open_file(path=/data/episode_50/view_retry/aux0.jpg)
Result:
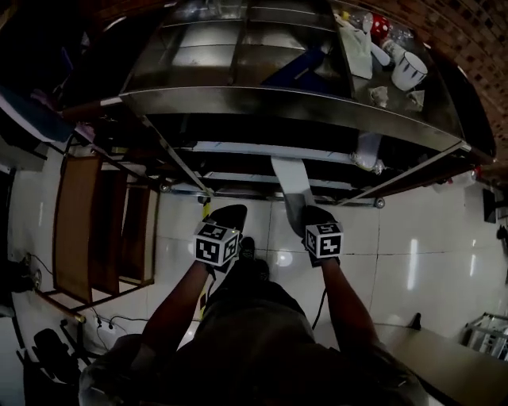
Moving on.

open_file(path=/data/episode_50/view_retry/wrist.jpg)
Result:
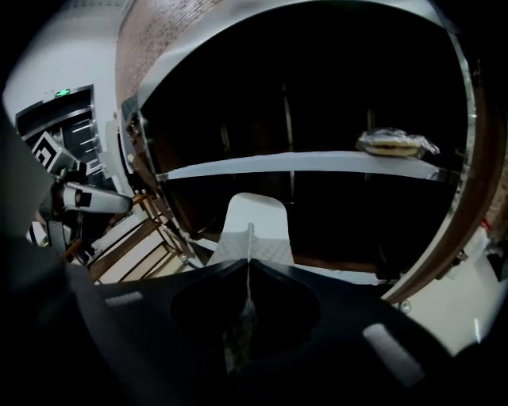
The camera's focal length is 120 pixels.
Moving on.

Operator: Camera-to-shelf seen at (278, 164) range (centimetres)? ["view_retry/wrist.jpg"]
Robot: 18.0 cm.
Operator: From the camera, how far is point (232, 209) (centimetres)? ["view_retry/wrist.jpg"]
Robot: 21.5 cm.
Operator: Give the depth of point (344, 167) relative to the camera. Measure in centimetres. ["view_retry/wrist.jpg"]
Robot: 13.7 cm.
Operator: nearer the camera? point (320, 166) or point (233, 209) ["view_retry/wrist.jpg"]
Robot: Point (320, 166).
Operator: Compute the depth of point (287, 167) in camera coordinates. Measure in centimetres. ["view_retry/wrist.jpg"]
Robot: 17.5 cm.
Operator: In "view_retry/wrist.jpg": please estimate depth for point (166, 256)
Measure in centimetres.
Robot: 96.4 cm.
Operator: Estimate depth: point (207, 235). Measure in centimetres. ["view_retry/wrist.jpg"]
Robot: 49.2 cm.
